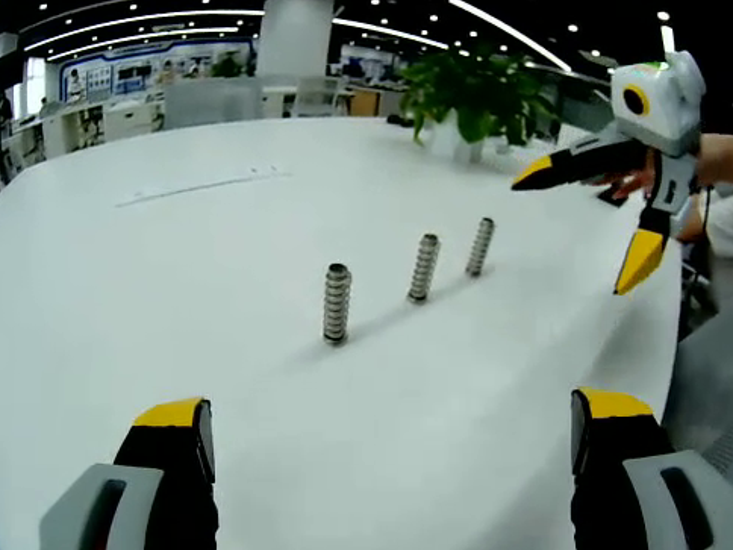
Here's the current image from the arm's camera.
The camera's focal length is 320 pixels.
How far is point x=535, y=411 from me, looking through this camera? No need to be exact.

0.18 m

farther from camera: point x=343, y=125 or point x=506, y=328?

point x=343, y=125

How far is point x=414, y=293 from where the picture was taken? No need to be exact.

0.26 m

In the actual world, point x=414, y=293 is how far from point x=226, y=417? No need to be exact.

0.17 m

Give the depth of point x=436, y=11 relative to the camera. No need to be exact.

4.34 m

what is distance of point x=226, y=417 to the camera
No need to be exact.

0.16 m

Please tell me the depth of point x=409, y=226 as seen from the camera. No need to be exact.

0.38 m

